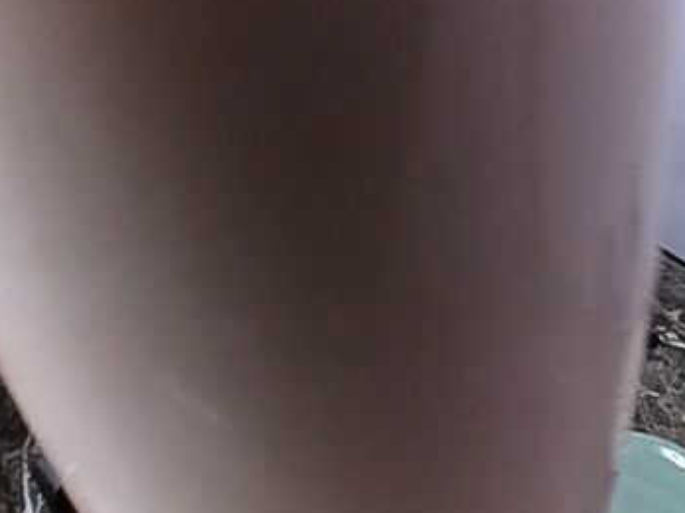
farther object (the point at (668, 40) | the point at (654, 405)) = the point at (668, 40)
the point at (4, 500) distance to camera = 0.461 meters
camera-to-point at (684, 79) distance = 0.619 meters
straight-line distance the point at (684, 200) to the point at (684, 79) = 0.133 meters
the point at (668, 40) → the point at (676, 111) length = 0.077 meters
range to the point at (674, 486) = 0.411 meters
